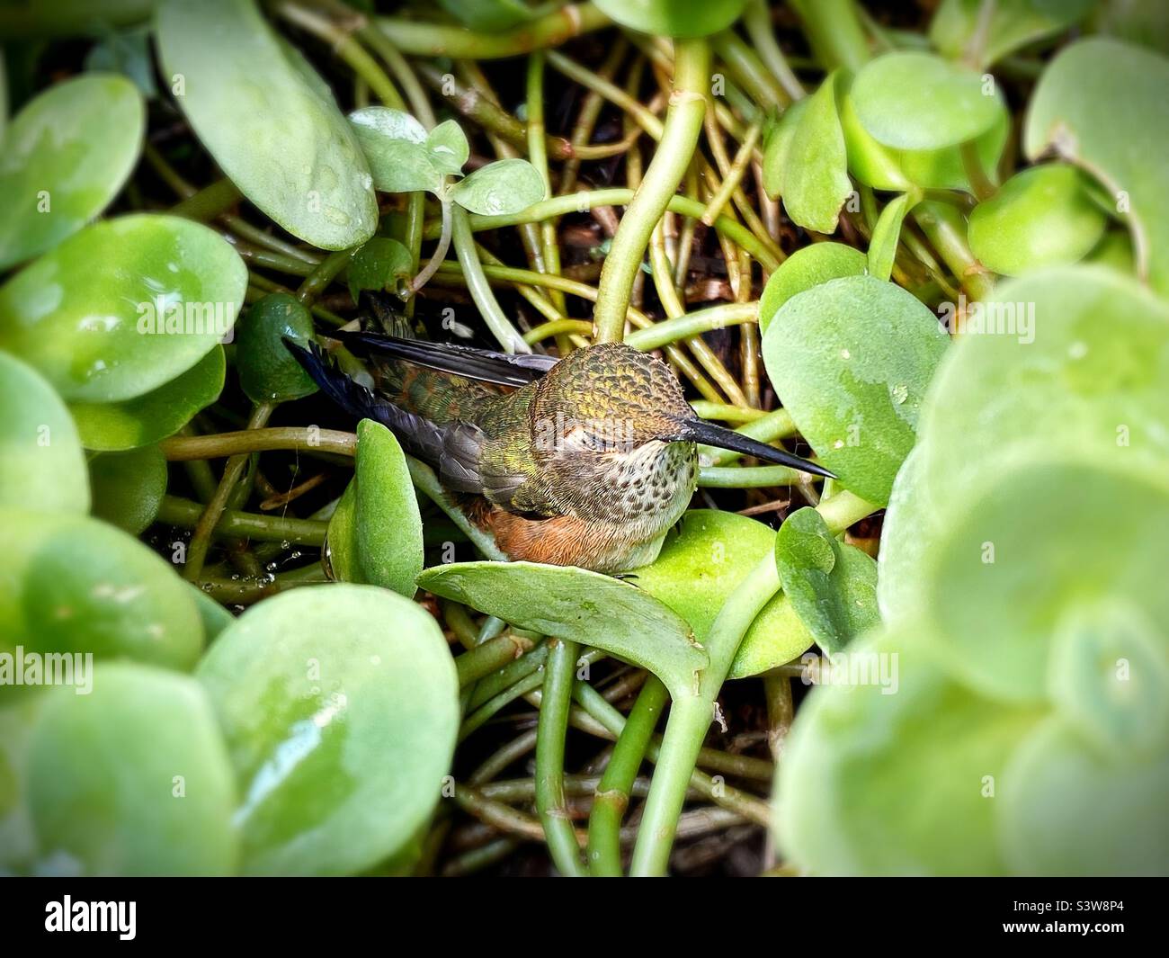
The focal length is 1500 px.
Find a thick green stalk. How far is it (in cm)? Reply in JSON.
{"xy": [696, 720], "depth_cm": 16.2}
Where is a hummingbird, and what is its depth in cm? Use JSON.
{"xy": [541, 439], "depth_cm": 20.7}
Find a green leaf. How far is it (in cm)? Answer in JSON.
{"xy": [577, 613], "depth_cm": 16.5}
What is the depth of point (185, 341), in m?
0.151
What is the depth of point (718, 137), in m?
0.198
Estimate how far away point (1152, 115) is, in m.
0.143
